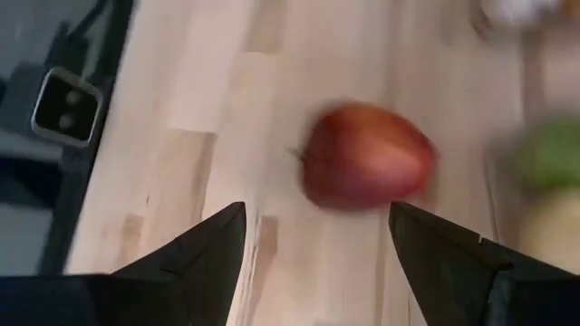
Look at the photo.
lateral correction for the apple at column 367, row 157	3 centimetres right
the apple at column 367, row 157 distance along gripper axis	6 centimetres
